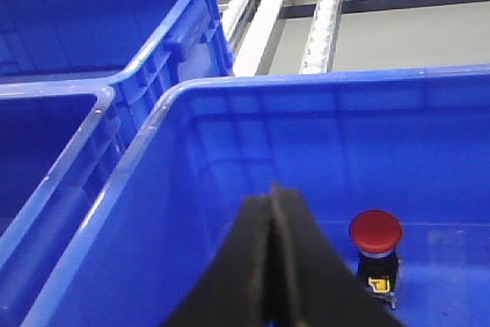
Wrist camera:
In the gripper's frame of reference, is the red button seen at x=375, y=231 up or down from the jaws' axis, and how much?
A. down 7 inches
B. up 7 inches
A
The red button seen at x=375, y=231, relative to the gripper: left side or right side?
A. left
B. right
B
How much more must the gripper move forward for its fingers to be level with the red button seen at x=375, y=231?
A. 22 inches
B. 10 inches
B
